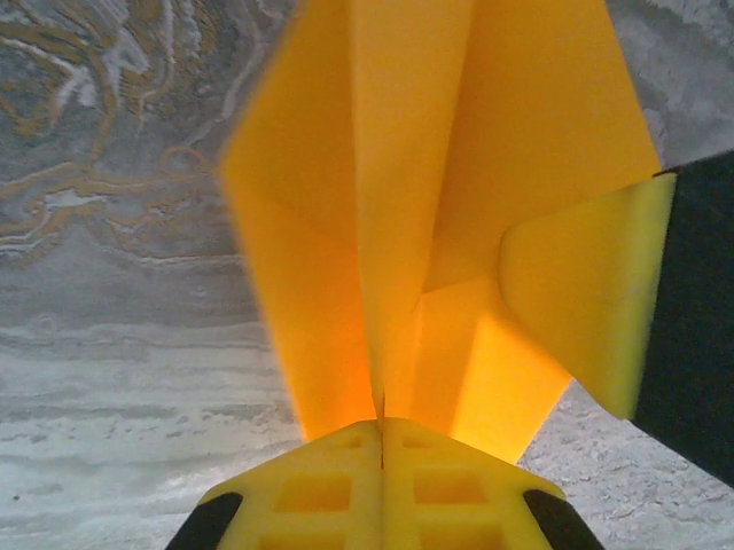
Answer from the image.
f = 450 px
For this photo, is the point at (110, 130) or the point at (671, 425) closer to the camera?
the point at (671, 425)

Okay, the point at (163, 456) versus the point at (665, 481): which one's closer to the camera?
the point at (163, 456)

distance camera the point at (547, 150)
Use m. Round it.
0.12 meters

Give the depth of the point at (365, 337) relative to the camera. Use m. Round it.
0.11 meters

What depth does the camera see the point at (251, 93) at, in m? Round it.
0.10 meters

